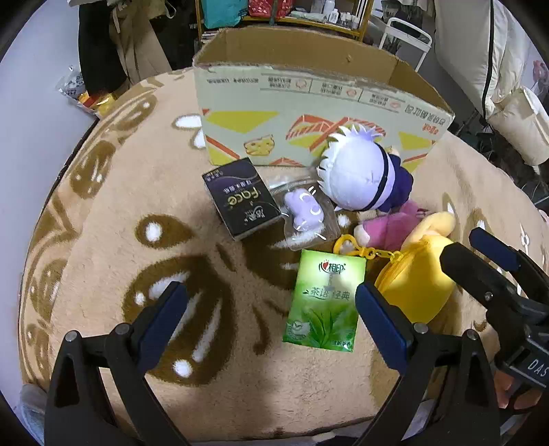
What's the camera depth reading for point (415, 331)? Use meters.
Approximately 0.062 metres.
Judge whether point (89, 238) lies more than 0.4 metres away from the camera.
No
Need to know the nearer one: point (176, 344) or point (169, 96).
Point (176, 344) is the nearer one.
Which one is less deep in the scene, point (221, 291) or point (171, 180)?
Pretty sure it's point (221, 291).
